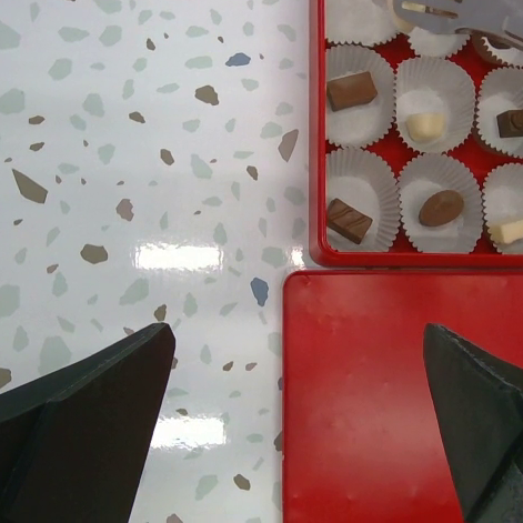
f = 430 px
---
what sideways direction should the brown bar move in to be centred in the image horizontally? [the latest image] left
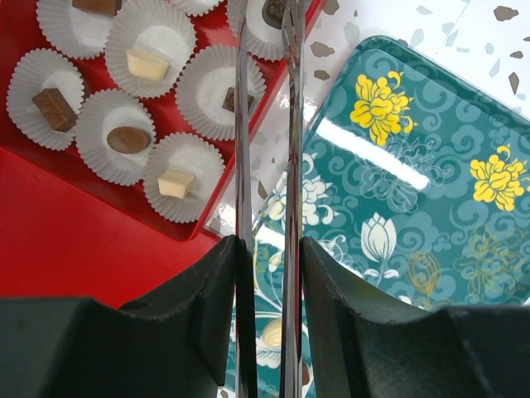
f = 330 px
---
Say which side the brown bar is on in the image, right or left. left
